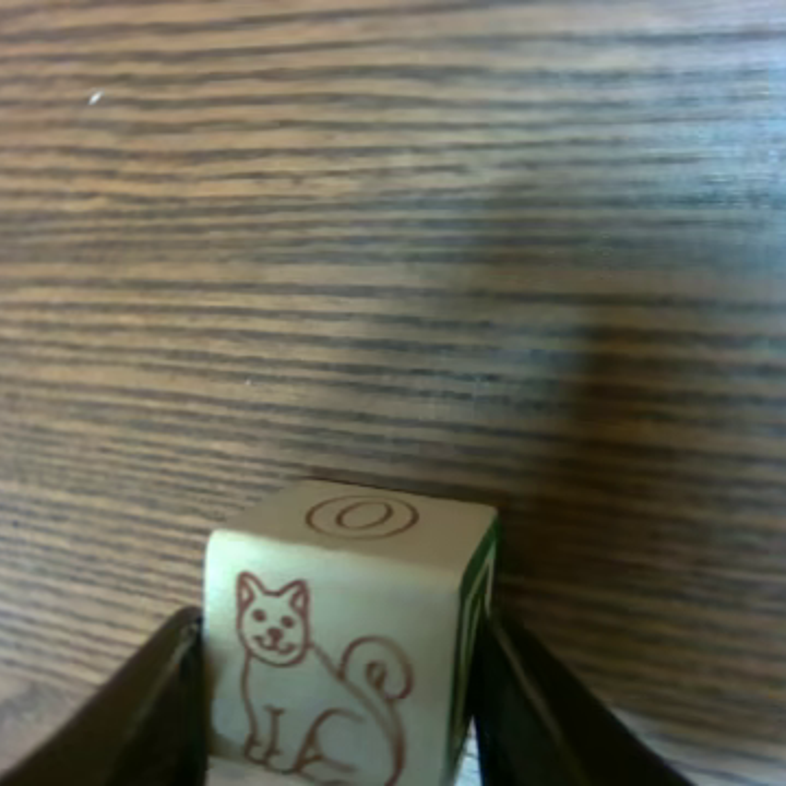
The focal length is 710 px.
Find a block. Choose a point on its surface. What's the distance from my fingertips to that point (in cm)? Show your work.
Where the fingertips would meet: at (341, 650), depth ~ 9.5 cm
Block: at (352, 566), depth ~ 7.8 cm
Ahead = object depth - fingertip depth = 7.8 - 9.5 = -1.7 cm
Right of the fingertips ~ 0.1 cm
Down from the fingertips ~ -1.5 cm
Total distance = sqrt(ahead**2 + right**2 + down**2) = sqrt((-1.7)**2 + 0.1**2 + (-1.5)**2) = 2.3 cm
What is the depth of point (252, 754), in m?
0.083
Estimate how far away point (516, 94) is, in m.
0.094
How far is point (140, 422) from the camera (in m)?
0.122
